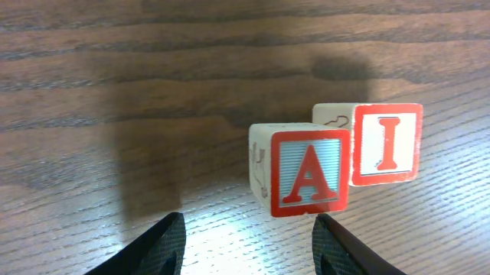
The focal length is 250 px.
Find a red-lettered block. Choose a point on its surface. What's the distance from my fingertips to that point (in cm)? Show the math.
Where the fingertips would meet: pixel (244, 225), depth: about 9.5 cm
Red-lettered block: pixel (383, 124), depth: about 9.0 cm
Ahead = object depth - fingertip depth = 9.0 - 9.5 = -0.5 cm
Right of the fingertips: about 5.1 cm
Down from the fingertips: about -3.9 cm
Straight-line distance = sqrt(ahead^2 + right^2 + down^2) = sqrt((-0.5)^2 + 5.1^2 + (-3.9)^2) = 6.4 cm
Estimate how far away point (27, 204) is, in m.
0.09
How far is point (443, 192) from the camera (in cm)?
14.1
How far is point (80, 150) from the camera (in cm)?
9.5
